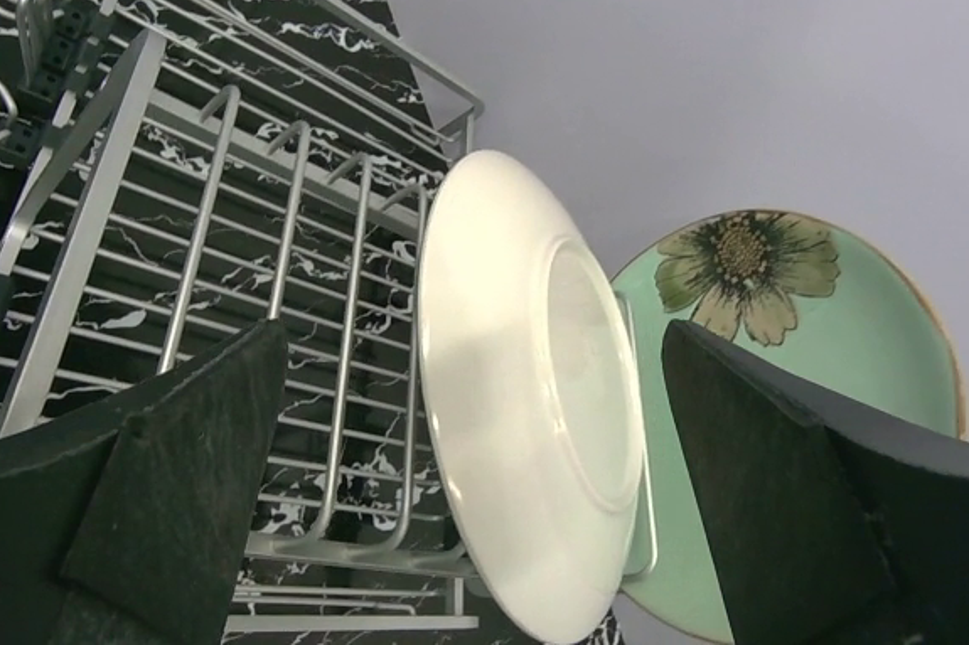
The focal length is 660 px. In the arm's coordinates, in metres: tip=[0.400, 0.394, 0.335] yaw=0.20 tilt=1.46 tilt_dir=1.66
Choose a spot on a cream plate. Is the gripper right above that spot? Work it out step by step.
Cream plate: pixel (528, 359)
Where the gripper would land: (58, 510)
Offset right in the picture: about 0.072 m
Offset up in the picture: about 0.026 m
Picture right, in the arm's axes = (cos(yaw), sin(yaw)) = (cos(0.20), sin(0.20)) = (0.980, 0.199)
Picture up, in the arm's axes = (-sin(yaw), cos(yaw)) = (-0.199, 0.980)
Move = offset right * picture right + offset up * picture up = 0.072 * (0.980, 0.199) + 0.026 * (-0.199, 0.980) = (0.065, 0.040) m
New position = tip + move = (0.400, 0.394) + (0.065, 0.040) = (0.465, 0.434) m
Length of the move = sqrt(0.065^2 + 0.040^2) = 0.076 m
Lined up (within 0.02 m)? 0.076 >= 0.02, so no
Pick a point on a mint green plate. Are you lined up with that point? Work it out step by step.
Mint green plate: pixel (786, 283)
Where the gripper would land: (58, 510)
Offset right in the picture: about 0.208 m
Offset up in the picture: about 0.088 m
Picture right, in the arm's axes = (cos(yaw), sin(yaw)) = (cos(0.20), sin(0.20)) = (0.980, 0.199)
Picture up, in the arm's axes = (-sin(yaw), cos(yaw)) = (-0.199, 0.980)
Move = offset right * picture right + offset up * picture up = 0.208 * (0.980, 0.199) + 0.088 * (-0.199, 0.980) = (0.186, 0.128) m
New position = tip + move = (0.400, 0.394) + (0.186, 0.128) = (0.586, 0.522) m
Length of the move = sqrt(0.186^2 + 0.128^2) = 0.226 m
Lined up (within 0.02 m)? 0.226 >= 0.02, so no
